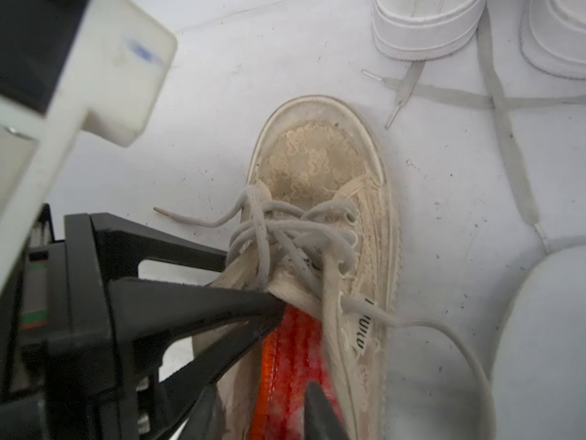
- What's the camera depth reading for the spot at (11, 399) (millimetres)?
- 59 mm.
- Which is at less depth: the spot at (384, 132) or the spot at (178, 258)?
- The spot at (178, 258).
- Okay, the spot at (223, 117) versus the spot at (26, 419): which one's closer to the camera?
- The spot at (26, 419).
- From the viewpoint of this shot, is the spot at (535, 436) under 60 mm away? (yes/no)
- No.
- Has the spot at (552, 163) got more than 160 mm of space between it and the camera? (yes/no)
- Yes.
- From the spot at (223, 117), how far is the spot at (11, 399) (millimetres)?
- 256 mm.
